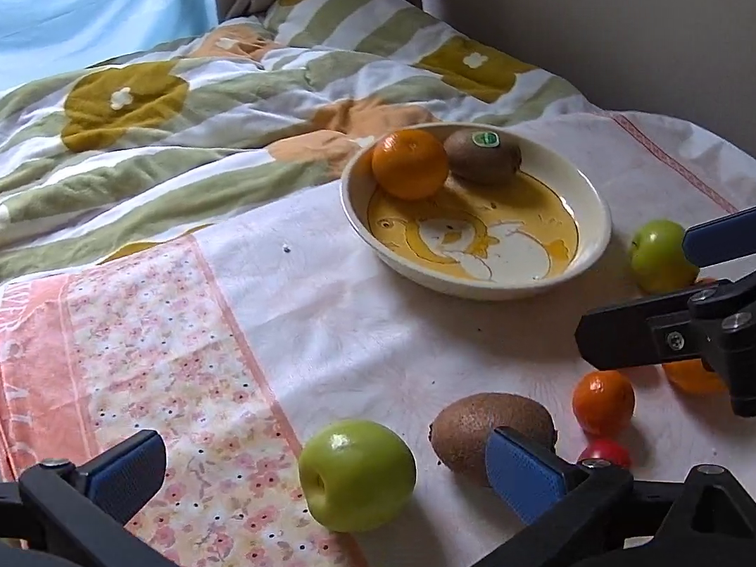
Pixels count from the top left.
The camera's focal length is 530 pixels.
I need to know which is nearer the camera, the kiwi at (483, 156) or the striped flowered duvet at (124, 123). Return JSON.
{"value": "kiwi"}
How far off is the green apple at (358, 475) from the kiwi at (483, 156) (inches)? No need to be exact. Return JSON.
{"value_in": 11}
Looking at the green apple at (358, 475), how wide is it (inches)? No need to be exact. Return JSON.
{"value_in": 2}
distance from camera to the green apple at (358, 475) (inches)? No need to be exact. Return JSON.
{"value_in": 9}
